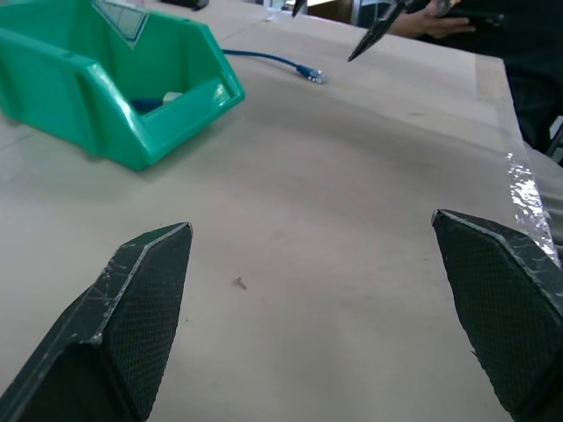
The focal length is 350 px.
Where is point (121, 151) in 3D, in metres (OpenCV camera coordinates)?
(-0.108, -0.042, 0.235)

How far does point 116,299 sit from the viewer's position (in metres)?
0.061

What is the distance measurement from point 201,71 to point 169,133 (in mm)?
82

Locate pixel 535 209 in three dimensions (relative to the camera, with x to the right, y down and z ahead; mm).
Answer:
(193, -2, 261)

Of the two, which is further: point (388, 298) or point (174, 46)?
point (174, 46)

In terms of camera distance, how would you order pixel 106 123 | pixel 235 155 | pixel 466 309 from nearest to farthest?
pixel 466 309 → pixel 106 123 → pixel 235 155

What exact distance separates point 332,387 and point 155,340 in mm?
98

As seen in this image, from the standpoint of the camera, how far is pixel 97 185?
23.7 cm

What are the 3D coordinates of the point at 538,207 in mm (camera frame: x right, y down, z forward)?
(198, -4, 264)

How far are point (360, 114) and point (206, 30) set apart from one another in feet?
0.545

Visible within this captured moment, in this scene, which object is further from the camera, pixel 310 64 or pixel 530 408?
pixel 310 64

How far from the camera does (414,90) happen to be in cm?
42.4

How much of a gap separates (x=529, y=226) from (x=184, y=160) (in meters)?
0.257

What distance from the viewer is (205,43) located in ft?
0.909

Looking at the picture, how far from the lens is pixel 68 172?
0.244 meters

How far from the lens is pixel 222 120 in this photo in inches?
12.56

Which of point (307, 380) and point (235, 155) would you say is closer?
point (307, 380)

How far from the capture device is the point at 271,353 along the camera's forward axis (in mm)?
155

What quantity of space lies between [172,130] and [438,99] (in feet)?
1.045

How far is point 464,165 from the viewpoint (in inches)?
11.77

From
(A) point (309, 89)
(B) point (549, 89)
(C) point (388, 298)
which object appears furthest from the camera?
(B) point (549, 89)

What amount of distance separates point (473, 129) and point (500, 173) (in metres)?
0.082

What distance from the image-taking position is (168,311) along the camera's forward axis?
0.082 meters
